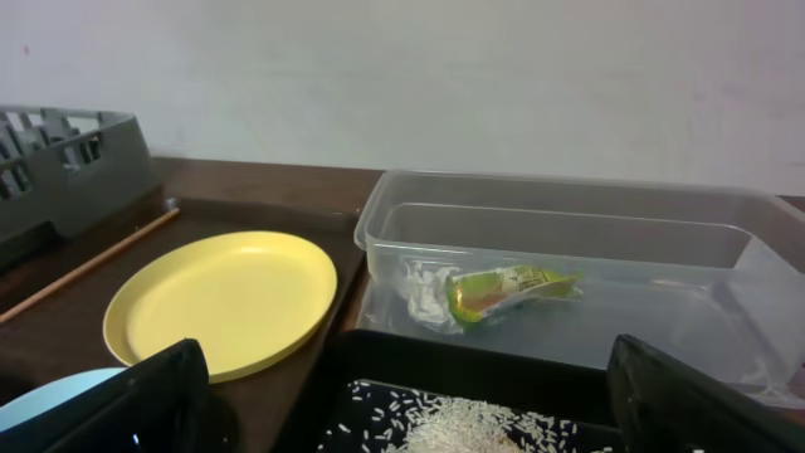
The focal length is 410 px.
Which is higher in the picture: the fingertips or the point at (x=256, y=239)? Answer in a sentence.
In the picture, the point at (x=256, y=239) appears higher than the fingertips.

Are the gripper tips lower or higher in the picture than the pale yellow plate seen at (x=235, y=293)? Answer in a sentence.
In the picture, the gripper tips appear lower than the pale yellow plate seen at (x=235, y=293).

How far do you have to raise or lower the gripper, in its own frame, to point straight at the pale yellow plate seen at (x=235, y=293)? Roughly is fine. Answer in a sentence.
The gripper should go 14 cm down.

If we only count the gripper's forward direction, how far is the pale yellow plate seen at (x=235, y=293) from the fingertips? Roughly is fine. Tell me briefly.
23 cm along the approach axis.

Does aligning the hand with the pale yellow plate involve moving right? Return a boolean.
False

